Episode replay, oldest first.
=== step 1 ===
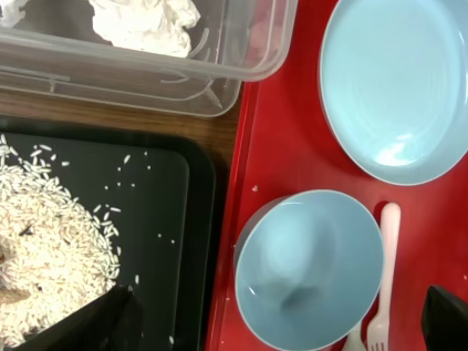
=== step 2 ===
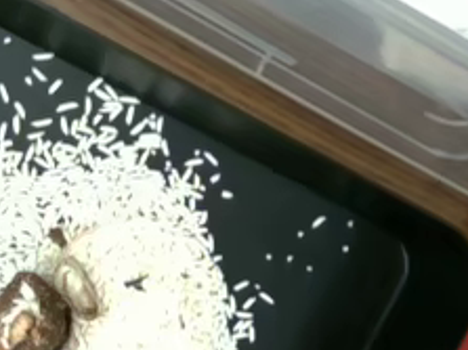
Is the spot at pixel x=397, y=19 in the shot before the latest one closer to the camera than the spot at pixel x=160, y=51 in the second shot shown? No.
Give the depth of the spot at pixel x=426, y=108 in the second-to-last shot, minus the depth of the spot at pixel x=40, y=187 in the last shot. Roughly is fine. 7 centimetres.
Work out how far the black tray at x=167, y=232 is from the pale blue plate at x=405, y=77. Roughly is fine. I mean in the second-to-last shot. 24 centimetres.
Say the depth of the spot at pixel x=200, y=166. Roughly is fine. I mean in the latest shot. 25 centimetres.
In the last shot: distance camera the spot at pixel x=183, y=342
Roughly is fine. 25 centimetres.
